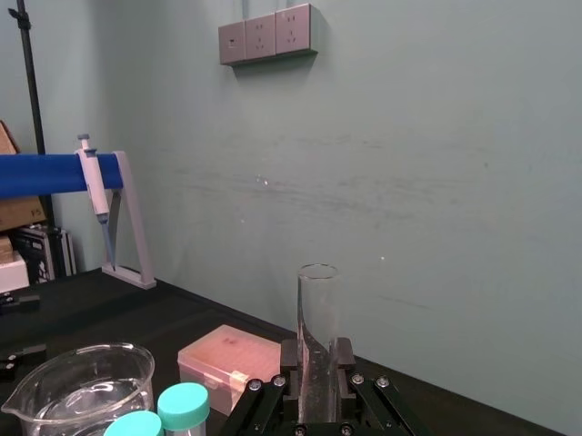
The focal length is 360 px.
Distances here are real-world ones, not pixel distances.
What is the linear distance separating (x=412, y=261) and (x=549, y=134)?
32.1cm

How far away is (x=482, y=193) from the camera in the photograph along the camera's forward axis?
2.082 ft

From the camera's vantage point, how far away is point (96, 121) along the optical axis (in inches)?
52.43

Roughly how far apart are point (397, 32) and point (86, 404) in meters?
0.731

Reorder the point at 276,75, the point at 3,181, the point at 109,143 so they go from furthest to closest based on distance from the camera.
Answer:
1. the point at 109,143
2. the point at 276,75
3. the point at 3,181

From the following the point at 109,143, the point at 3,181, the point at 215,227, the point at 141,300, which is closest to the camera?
the point at 3,181

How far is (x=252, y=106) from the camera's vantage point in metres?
0.896

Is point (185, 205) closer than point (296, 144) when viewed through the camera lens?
No

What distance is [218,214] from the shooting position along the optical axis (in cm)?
103.9

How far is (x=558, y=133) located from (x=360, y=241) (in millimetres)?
400

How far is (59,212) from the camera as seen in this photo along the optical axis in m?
1.664

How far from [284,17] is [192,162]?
488 millimetres

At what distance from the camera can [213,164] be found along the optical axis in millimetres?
1013

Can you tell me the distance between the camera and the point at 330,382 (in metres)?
0.152

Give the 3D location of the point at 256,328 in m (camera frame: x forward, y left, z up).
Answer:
(0.585, 0.062, -0.171)

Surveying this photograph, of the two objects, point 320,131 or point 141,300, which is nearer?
point 141,300

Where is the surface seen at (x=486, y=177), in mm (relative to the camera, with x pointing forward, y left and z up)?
(627, -339, 82)

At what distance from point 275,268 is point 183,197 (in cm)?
39.7

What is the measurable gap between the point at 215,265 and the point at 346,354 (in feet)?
3.193

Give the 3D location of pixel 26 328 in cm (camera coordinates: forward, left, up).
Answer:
(57.1, 43.1, -16.9)

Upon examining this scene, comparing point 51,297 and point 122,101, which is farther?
point 122,101

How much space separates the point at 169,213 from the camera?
1175 mm

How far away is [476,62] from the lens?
60.5 centimetres
